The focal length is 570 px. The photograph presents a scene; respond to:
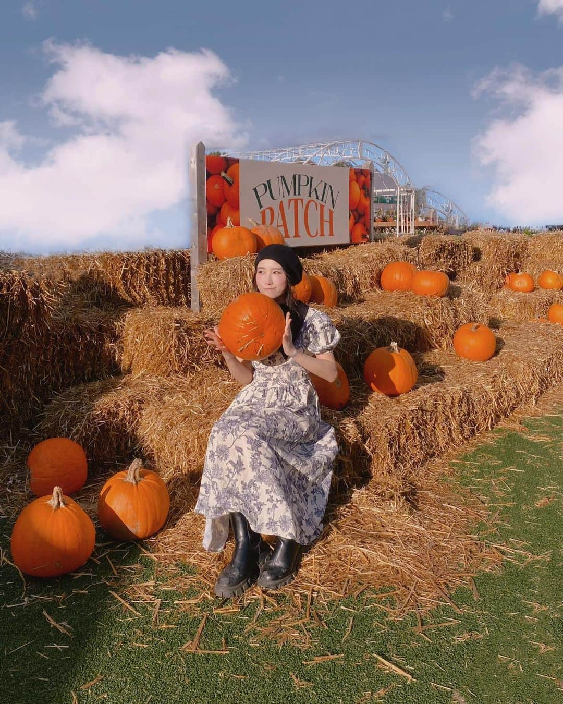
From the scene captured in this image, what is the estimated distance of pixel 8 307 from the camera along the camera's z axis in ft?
14.0

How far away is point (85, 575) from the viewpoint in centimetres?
285

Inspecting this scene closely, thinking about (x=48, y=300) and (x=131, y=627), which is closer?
(x=131, y=627)

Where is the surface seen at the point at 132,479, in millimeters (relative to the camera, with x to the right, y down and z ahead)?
(-834, 714, 3188)

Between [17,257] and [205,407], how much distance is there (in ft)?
11.0

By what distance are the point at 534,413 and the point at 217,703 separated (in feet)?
14.5

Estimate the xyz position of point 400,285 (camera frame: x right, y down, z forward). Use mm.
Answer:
(1400, -785, 6719)

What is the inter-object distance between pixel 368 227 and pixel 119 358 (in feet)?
14.7

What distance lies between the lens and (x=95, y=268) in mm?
5727

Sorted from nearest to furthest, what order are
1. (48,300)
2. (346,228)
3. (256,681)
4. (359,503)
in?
(256,681) < (359,503) < (48,300) < (346,228)

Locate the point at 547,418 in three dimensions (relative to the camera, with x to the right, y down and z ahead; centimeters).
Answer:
(249, 62, 534)

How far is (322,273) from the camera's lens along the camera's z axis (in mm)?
6008

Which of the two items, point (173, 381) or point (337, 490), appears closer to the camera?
point (337, 490)

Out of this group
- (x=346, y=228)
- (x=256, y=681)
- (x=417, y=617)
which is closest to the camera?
(x=256, y=681)

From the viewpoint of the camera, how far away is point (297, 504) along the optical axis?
2943mm

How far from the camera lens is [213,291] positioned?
5.23 metres

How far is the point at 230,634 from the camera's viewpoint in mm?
2361

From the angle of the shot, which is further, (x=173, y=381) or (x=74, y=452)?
(x=173, y=381)

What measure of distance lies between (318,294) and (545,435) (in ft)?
7.97

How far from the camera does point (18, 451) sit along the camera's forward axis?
14.4 ft

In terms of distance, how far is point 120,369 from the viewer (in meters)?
5.00

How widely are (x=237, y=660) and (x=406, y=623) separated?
2.46 ft

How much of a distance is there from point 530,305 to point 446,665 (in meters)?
7.61
